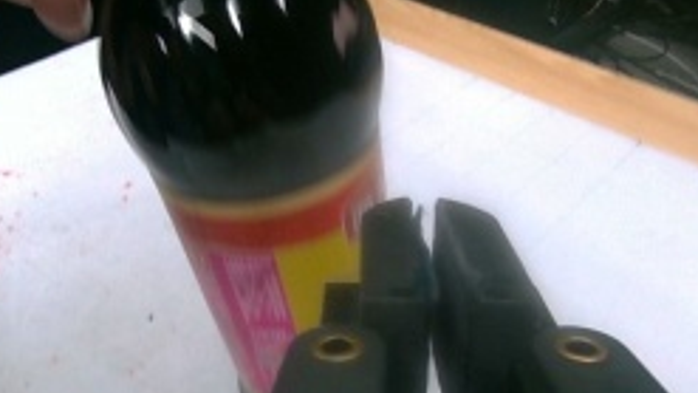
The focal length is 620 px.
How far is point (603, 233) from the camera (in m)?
0.317
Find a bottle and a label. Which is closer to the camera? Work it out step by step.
Bottle: at (241, 69), depth ≈ 11.6 cm
Label: at (269, 247), depth ≈ 14.4 cm
Comparison: 11.6 < 14.4
Answer: bottle
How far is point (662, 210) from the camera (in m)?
0.327
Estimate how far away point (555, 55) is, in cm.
48.8
